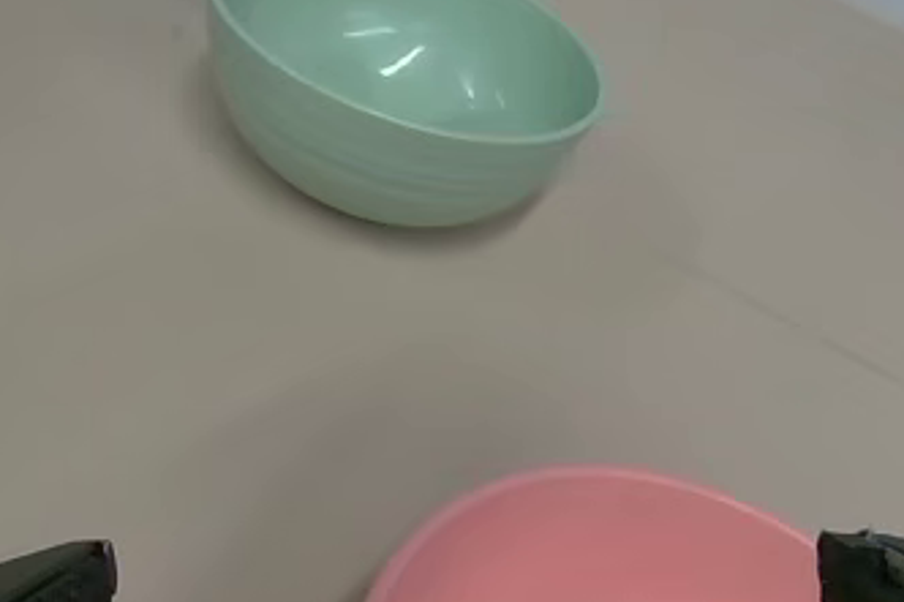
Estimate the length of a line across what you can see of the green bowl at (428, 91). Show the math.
True size ≈ 11.0 cm
Opposite edges: (212, 20), (576, 141)
Size in the image = √((576 − 212)² + (141 − 20)²) = 384 px
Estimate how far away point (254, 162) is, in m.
0.354
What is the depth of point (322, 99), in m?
0.291
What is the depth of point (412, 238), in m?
0.347
